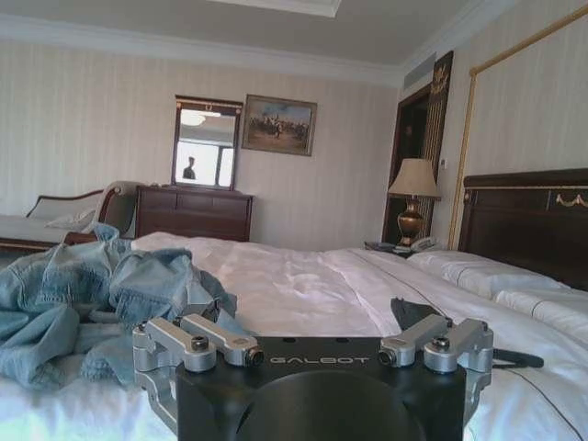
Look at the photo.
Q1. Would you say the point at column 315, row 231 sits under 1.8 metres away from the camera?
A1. nope

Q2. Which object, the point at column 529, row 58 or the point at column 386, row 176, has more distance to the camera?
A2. the point at column 386, row 176

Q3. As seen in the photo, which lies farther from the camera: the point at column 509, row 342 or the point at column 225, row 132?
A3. the point at column 225, row 132

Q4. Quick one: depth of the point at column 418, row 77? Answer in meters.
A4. approximately 3.71 metres

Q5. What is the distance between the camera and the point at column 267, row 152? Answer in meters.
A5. approximately 4.15 metres

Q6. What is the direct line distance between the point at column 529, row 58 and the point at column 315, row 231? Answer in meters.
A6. approximately 2.68 metres

